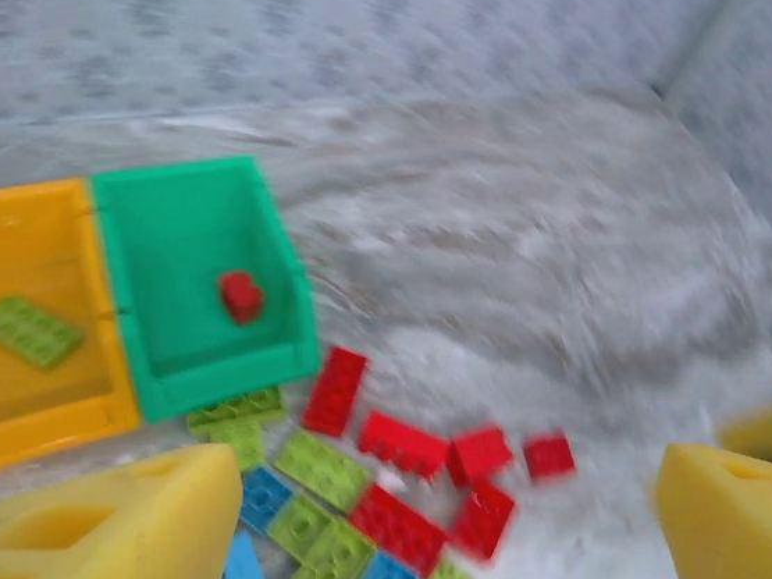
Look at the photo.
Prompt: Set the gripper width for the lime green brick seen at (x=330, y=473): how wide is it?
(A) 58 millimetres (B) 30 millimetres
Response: (B) 30 millimetres

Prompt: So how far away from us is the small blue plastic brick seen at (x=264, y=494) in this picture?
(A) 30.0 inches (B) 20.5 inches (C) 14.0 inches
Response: (C) 14.0 inches

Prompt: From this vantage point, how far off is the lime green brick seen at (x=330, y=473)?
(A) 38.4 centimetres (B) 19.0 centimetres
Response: (A) 38.4 centimetres

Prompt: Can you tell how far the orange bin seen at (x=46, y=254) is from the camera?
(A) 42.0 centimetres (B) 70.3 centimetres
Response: (A) 42.0 centimetres

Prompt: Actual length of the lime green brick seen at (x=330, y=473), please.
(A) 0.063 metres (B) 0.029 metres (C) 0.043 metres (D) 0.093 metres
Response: (A) 0.063 metres

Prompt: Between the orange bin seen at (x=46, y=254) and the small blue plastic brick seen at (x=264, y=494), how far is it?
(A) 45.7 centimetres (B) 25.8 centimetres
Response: (B) 25.8 centimetres

